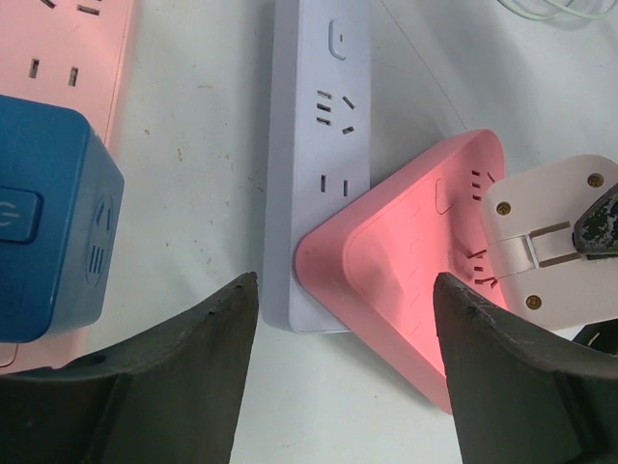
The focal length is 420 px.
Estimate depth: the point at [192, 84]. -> roughly 0.209m
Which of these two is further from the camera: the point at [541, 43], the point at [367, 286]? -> the point at [541, 43]
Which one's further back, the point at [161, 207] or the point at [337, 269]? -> the point at [161, 207]
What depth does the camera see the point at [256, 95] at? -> roughly 0.216m
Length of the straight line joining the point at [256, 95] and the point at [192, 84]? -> roughly 0.031m
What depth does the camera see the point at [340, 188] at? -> roughly 0.190m
